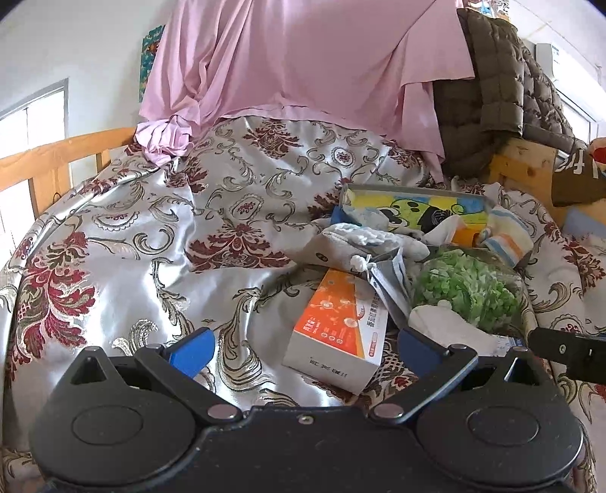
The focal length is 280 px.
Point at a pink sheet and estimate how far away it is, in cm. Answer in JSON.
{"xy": [352, 64], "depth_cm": 90.0}
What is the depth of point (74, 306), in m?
0.186
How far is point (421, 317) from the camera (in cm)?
26.5
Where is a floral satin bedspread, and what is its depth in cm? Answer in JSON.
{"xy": [121, 267], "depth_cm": 24.4}
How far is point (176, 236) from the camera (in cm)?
37.6
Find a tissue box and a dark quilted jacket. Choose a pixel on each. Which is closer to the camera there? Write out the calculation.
Tissue box: pixel (337, 339), depth ≈ 22.3 cm
Dark quilted jacket: pixel (510, 98), depth ≈ 52.8 cm
Depths: 22.3 < 52.8
Closer to the camera: tissue box
